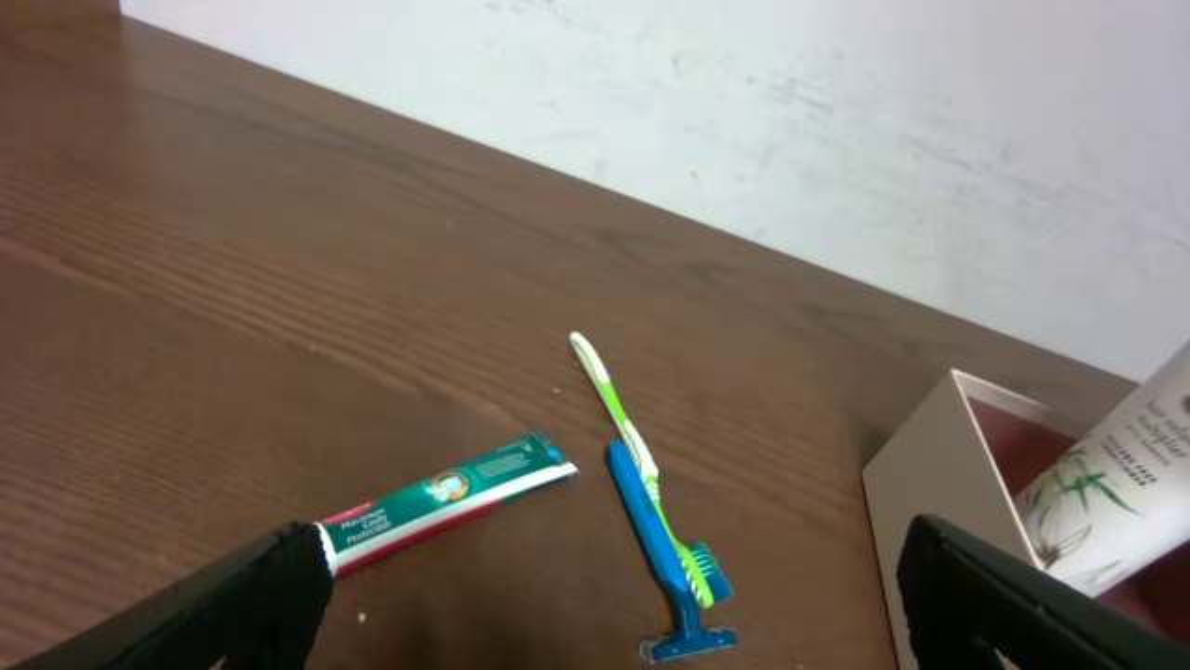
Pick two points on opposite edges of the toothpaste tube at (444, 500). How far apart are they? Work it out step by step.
Actual span ≈ 2.2 cm
Edges: (434, 476), (455, 524)
Apparent span = sqrt((455 - 434)^2 + (524 - 476)^2) = 52 px
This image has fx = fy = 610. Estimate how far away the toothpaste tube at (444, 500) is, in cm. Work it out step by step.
Depth = focal length * actual span / apparent span = 610 * 2.2 / 52 = 25.8 cm
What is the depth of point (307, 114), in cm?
53.0
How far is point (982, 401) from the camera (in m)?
0.326
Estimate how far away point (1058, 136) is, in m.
0.515
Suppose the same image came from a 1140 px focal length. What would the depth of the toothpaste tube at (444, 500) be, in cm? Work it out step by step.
Depth = focal length * actual span / apparent span = 1140 * 2.2 / 52 = 48.2 cm
